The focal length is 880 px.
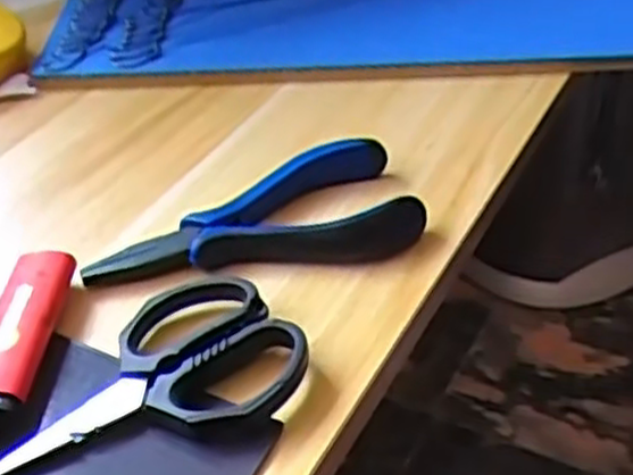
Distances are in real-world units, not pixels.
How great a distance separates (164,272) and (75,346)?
0.138 ft

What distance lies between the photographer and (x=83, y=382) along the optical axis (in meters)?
0.275

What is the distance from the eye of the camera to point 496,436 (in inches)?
51.43

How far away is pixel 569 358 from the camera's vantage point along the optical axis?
141.4 cm

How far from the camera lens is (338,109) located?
1.308 feet

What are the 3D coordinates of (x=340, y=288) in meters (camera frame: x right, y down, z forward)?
(0.008, 0.018, 0.307)

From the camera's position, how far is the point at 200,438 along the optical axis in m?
0.253

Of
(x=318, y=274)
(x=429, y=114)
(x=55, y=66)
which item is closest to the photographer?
(x=318, y=274)

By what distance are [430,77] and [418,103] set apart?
0.024 m

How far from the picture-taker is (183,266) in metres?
0.310

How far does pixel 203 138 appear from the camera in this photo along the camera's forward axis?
0.390 m

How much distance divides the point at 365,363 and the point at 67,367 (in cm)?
9.6

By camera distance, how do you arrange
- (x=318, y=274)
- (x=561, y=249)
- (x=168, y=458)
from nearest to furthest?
1. (x=168, y=458)
2. (x=318, y=274)
3. (x=561, y=249)

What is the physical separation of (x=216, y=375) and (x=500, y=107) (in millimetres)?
199

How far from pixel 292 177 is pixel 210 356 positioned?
10.0 cm

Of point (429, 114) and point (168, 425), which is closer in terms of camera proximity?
point (168, 425)

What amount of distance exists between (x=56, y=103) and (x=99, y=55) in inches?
1.51

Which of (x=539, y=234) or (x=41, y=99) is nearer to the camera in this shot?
(x=41, y=99)

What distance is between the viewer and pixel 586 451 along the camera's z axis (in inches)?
49.88

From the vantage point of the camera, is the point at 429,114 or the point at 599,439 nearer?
the point at 429,114

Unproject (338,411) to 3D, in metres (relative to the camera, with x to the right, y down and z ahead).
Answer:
(0.006, 0.052, 0.265)

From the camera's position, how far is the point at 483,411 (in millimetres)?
1334

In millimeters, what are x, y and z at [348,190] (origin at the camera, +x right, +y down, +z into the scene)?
(13, -19, 352)
